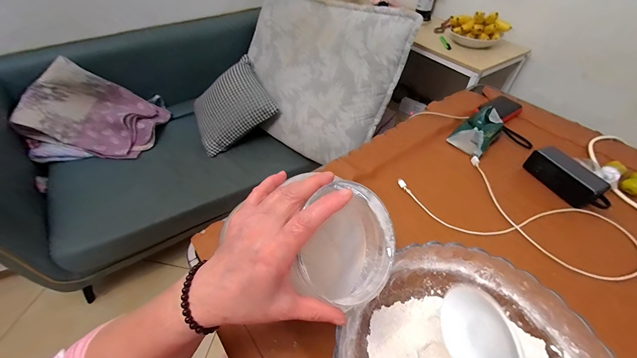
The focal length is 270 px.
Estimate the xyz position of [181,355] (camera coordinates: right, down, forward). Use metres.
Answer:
(-0.134, 0.173, 0.266)

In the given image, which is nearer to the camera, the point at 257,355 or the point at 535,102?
the point at 257,355

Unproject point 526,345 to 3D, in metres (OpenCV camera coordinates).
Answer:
(0.260, 0.208, 0.338)

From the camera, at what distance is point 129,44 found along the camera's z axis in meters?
1.21

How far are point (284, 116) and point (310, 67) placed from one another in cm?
23.3

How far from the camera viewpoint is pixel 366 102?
100.1cm

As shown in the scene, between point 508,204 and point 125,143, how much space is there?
1.42m

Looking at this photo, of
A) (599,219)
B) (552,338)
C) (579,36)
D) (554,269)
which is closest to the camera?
(552,338)

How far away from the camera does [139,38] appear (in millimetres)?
1207

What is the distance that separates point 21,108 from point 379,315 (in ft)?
4.62

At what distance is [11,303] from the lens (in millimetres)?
1061

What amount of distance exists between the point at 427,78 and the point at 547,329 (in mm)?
1718

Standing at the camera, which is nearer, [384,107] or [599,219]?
[599,219]

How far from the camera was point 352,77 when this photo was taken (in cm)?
102.3

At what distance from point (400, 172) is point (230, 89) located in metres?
0.89

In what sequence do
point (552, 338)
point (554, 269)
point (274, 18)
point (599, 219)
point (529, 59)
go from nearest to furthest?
point (552, 338), point (554, 269), point (599, 219), point (529, 59), point (274, 18)

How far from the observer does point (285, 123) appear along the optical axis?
1.16 m

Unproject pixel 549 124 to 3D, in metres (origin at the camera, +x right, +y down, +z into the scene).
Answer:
(0.627, -0.149, 0.736)

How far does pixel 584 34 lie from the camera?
0.90m

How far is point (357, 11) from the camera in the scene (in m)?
0.99

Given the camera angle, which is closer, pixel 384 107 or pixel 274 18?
pixel 384 107

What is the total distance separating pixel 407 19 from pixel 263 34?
0.72 meters

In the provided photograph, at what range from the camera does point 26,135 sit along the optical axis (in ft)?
3.31
